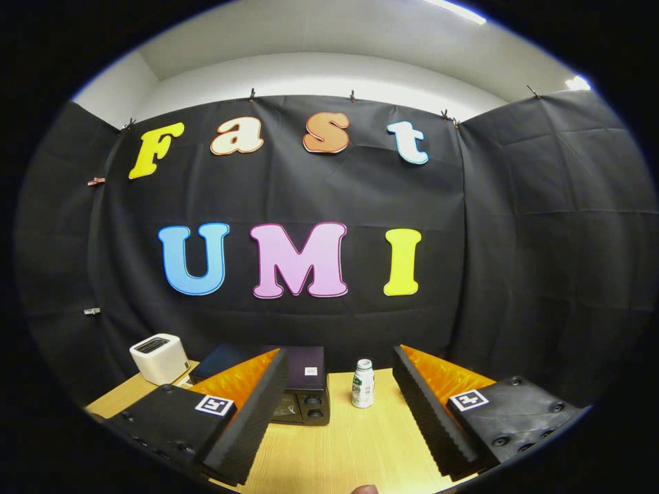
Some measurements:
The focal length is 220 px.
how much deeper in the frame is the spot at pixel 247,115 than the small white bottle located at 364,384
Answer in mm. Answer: 428 mm
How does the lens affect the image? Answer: The wide fisheye lens curves the scene and leaves dark edges around it.
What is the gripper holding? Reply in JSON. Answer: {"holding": null}
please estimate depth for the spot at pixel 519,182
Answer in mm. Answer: 656 mm
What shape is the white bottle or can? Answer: Upright cylinder
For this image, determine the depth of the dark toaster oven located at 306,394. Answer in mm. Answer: 383 mm
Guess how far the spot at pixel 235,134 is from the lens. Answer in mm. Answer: 900 mm
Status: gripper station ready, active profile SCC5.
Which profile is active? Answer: SCC5
